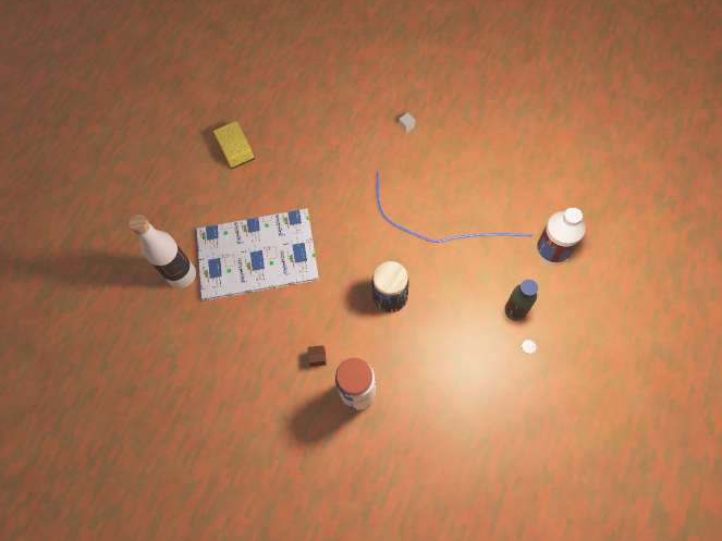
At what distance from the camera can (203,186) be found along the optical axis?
1284 millimetres

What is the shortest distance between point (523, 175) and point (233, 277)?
64.0 cm

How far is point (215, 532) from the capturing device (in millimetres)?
1007

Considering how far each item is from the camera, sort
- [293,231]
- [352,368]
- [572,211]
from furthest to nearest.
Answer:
1. [293,231]
2. [572,211]
3. [352,368]

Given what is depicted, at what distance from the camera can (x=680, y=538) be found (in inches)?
38.38

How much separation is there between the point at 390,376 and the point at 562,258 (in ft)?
1.308

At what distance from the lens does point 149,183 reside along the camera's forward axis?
129.4cm

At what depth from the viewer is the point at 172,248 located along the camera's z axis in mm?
1073

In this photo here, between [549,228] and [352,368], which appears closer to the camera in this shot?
[352,368]

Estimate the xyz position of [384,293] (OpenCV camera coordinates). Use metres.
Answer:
(0.042, 0.041, 1.058)

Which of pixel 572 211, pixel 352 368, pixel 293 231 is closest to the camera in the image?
pixel 352 368

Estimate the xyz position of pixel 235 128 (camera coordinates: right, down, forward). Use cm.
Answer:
(-27.7, -31.3, 129.2)

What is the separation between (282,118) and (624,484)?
100.4 centimetres

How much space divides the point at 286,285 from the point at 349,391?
0.308 m

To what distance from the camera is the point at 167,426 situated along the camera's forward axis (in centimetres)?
108.2

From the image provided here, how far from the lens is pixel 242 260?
119.6cm

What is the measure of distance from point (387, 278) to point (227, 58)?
744mm

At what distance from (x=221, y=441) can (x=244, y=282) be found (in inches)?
12.16

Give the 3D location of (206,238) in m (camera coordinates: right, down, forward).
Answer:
(-0.324, -0.066, 1.220)

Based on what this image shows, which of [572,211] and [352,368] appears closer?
[352,368]

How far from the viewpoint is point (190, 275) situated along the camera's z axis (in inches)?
46.20

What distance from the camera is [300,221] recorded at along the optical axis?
4.021ft

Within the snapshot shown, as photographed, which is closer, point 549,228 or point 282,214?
point 549,228
